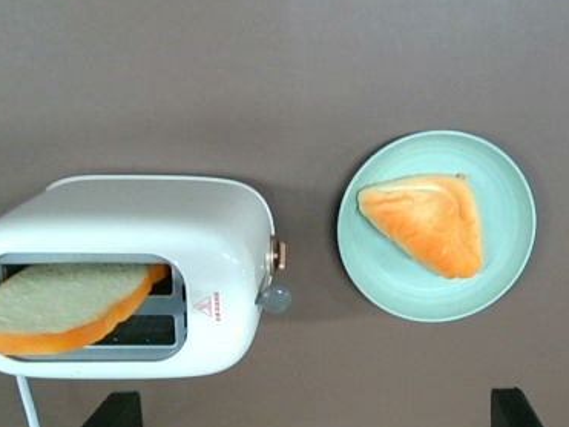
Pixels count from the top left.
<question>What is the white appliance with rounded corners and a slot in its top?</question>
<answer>It is a toaster.</answer>
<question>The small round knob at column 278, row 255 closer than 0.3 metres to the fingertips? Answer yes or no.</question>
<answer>no</answer>
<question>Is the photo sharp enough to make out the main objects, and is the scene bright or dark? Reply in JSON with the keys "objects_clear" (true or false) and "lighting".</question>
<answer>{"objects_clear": true, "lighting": "bright"}</answer>
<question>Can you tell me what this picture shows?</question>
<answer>A white toaster with a slice of bread sticking out of it sits on a grey surface beside a light green plate holding a golden-brown piece of bread.</answer>
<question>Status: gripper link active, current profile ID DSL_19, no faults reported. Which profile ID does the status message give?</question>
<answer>The profile ID is DSL_19.</answer>
